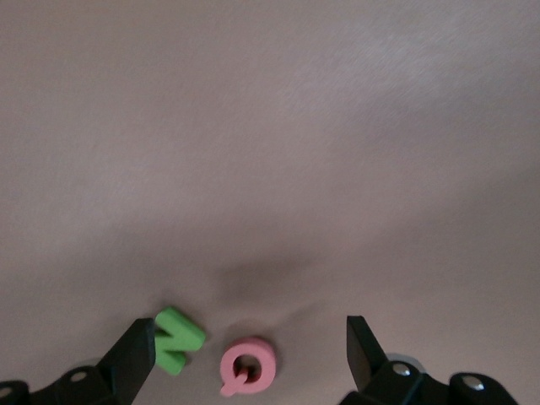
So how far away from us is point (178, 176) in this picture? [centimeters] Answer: roughly 18.5 centimeters
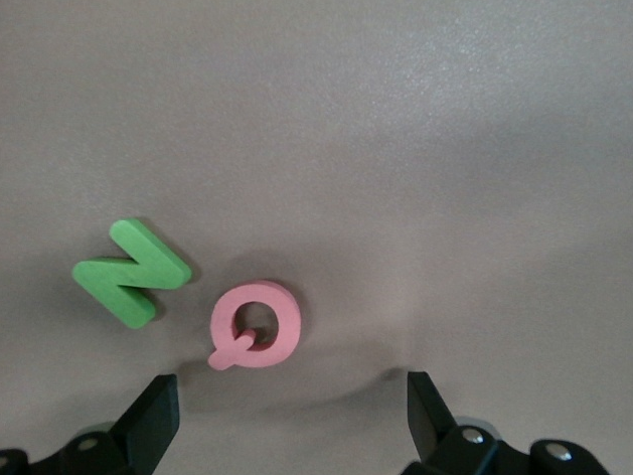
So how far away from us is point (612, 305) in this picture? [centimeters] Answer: roughly 15.0 centimeters
